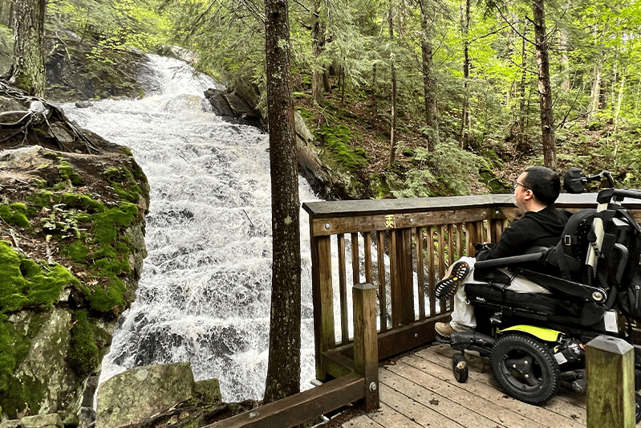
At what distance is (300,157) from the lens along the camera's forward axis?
32.0ft

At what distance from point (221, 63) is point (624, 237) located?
8459 mm

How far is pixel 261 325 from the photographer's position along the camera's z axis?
5395 millimetres

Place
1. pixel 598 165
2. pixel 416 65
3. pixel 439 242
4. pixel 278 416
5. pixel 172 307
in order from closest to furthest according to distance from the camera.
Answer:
pixel 278 416
pixel 439 242
pixel 172 307
pixel 416 65
pixel 598 165

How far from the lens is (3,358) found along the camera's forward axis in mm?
3111

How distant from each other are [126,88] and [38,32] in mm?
8627

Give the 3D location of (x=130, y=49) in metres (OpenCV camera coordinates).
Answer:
(-9.52, -8.26, 18.17)

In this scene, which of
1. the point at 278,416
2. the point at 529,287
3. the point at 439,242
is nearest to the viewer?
the point at 278,416

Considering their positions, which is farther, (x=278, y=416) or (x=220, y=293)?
(x=220, y=293)

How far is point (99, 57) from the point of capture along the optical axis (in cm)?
1599

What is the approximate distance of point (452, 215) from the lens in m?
3.28

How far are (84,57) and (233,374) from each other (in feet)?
55.7

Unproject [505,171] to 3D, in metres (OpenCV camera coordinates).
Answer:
(5.54, -1.28, 10.64)

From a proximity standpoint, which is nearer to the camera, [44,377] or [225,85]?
[44,377]

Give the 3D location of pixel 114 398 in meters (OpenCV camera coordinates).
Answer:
(-2.00, 1.79, 3.60)

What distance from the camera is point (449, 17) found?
23.7ft

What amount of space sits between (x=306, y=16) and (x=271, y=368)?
32.5 feet

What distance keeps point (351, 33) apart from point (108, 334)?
15.3 feet

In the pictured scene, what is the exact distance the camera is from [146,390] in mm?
3770

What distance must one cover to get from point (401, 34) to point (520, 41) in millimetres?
6740

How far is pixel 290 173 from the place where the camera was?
2.99 meters

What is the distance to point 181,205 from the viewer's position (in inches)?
290

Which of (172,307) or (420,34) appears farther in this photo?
(420,34)
